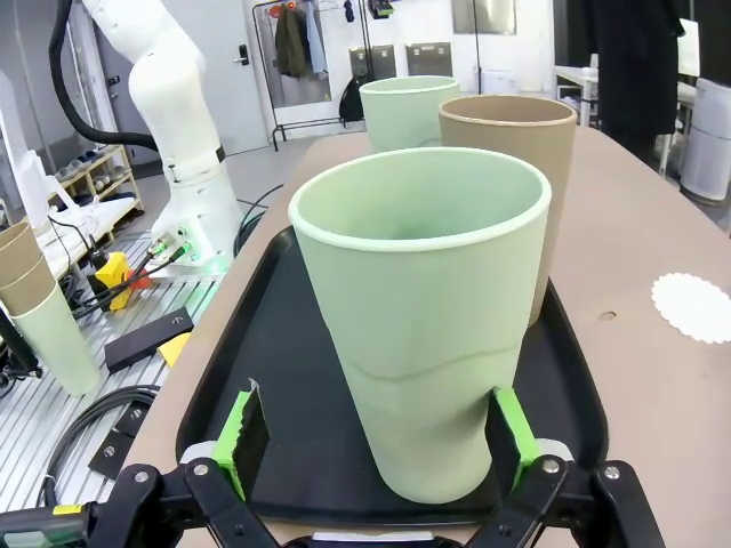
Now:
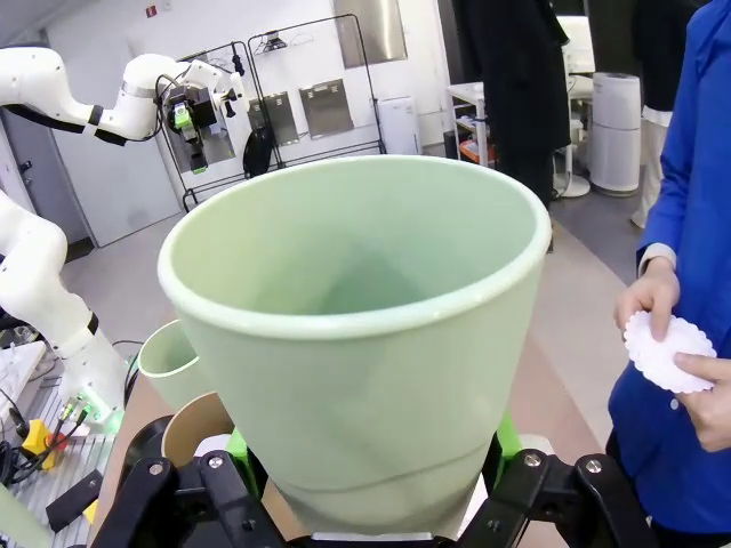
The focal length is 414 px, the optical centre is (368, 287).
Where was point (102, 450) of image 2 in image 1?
[192, 293]
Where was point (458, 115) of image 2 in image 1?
[562, 95]
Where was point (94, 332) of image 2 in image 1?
[220, 161]
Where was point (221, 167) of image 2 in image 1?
[315, 108]
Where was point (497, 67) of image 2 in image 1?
[616, 45]
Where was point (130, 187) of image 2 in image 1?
[220, 113]
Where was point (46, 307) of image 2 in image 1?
[180, 109]
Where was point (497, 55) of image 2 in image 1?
[618, 33]
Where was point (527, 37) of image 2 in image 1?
[648, 21]
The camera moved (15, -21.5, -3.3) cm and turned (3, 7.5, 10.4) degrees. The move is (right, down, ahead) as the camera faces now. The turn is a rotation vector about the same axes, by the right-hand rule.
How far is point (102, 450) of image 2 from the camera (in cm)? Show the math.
Same point in image 1: (192, 293)
Lens distortion: too large to triangulate
Depth by eye ≈ 64.6 cm
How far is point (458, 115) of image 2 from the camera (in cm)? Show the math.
Same point in image 1: (562, 95)
Lens distortion: too large to triangulate
Depth by eye ≈ 303.5 cm
